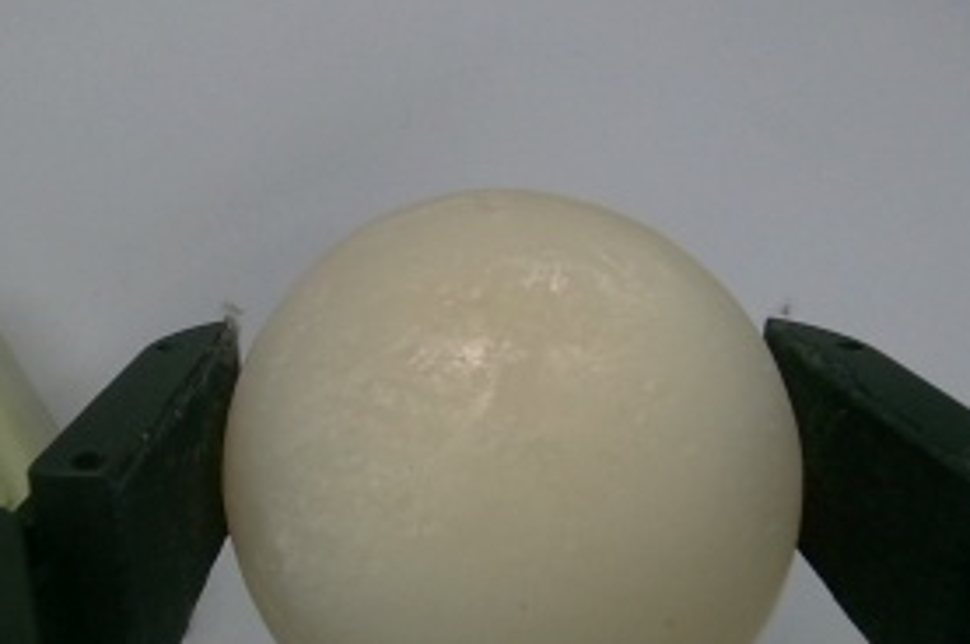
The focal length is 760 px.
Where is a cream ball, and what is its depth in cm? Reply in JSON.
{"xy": [516, 456], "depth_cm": 7.3}
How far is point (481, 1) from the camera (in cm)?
26.8
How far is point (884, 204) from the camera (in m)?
0.221
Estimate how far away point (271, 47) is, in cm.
26.0
